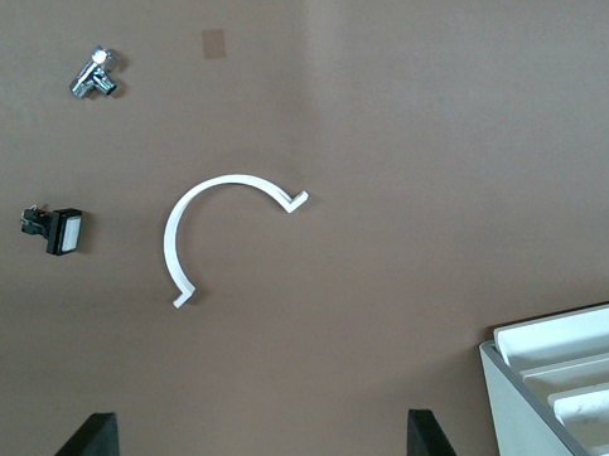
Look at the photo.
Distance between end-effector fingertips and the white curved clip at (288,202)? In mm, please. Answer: Around 396mm
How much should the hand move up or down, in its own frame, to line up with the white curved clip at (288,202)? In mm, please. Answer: Up 66mm
